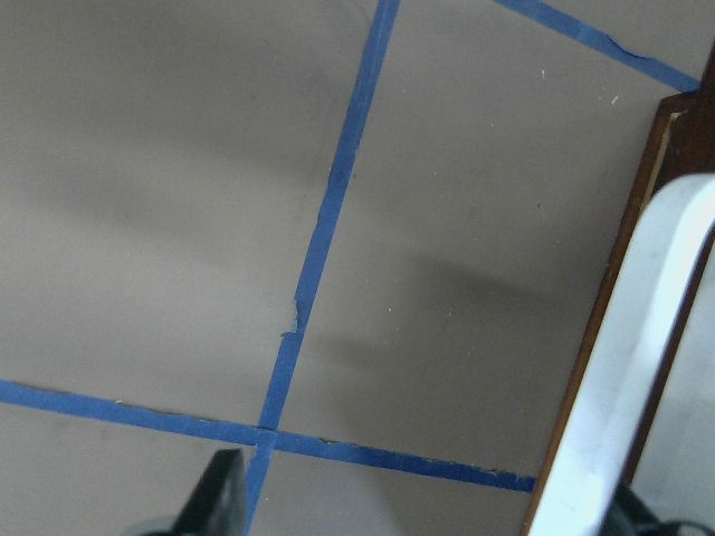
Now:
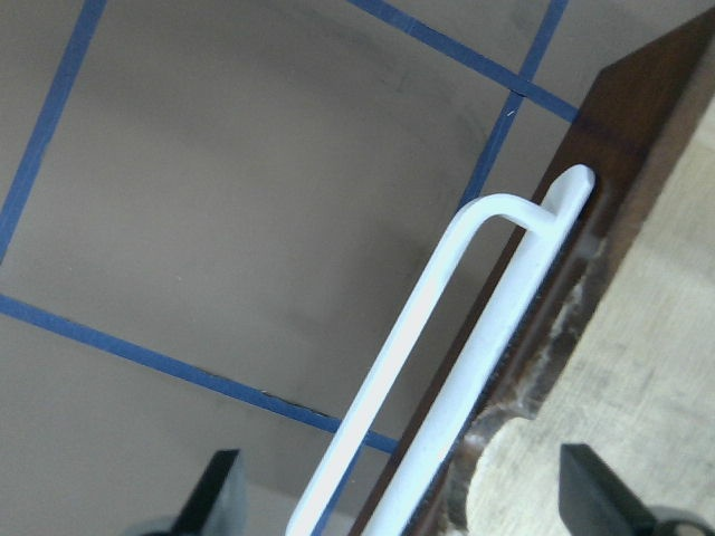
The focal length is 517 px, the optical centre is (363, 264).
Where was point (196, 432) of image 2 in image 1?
[30, 470]
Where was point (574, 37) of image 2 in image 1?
out of view
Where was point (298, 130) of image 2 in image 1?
[102, 31]
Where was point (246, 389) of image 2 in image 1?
[92, 400]
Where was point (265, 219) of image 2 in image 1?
[75, 163]
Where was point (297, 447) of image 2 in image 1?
[180, 466]
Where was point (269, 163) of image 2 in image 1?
[68, 83]
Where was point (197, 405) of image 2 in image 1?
[25, 433]
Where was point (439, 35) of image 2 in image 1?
out of view
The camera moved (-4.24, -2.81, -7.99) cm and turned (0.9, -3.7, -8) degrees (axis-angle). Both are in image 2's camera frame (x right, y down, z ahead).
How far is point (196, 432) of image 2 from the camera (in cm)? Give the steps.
Match in image 1: (30, 470)
Lens distortion: small
Without the rotation = (30, 470) rotated by (-0.9, 3.7, 8) degrees = (49, 426)
Disparity in x = 49 − 196 = -147 px
Pixels from centre = 49 − 363 = -314 px
Depth = (focal length × move right − pixels from centre × move ahead) ÷ disparity = (517 × (-4.24) − (-314) × (-7.99)) ÷ (-147) = (-2192.08 − 2508.86) ÷ (-147) = -4700.94 ÷ (-147) = 32.0 cm
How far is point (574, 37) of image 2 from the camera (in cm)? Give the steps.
Match in image 1: out of view, so can't triangulate
Depth ≈ 32.1 cm
